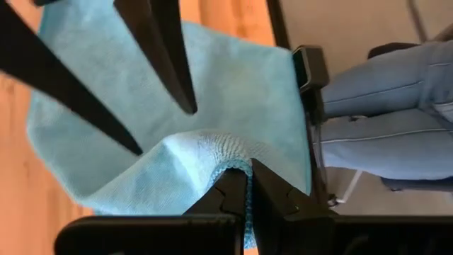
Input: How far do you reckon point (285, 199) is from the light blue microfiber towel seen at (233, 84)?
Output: 0.222 metres
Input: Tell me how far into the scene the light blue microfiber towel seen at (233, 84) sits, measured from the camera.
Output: 0.275 metres
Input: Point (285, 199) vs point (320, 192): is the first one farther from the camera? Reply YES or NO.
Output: NO
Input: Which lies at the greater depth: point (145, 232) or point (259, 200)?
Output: point (259, 200)
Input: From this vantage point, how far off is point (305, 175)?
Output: 0.259 metres
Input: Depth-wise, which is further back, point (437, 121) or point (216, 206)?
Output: point (437, 121)
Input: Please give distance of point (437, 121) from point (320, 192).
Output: 0.496 metres
